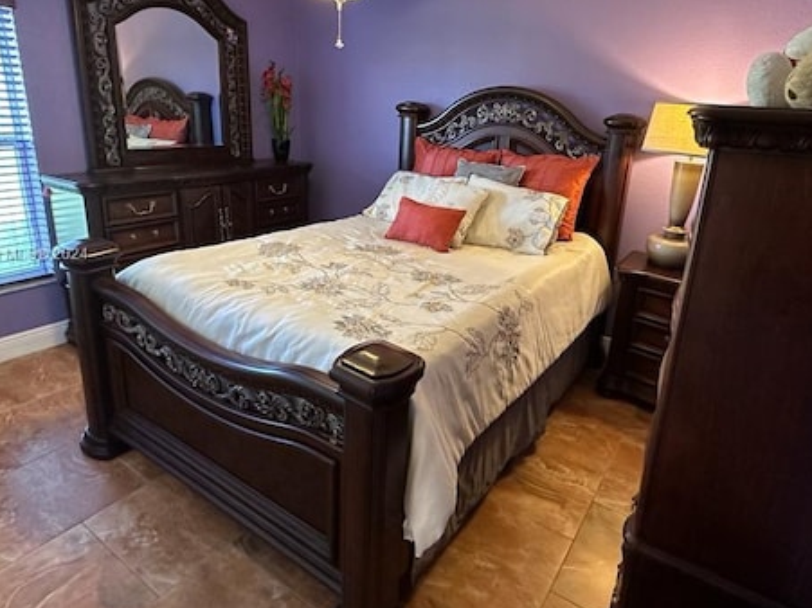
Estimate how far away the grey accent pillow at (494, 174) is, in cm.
294.7
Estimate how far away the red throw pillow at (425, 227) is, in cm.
261.3
